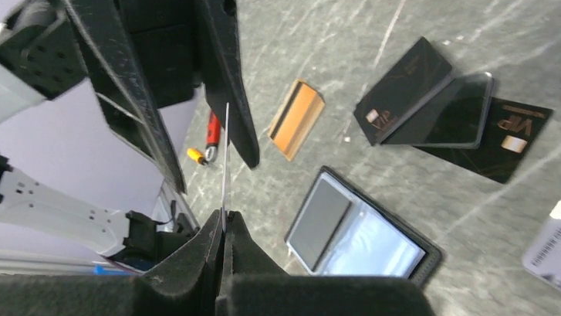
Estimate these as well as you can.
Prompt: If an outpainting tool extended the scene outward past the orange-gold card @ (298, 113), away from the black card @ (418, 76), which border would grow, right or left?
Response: Left

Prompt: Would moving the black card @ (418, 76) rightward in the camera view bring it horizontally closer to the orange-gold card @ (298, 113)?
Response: No

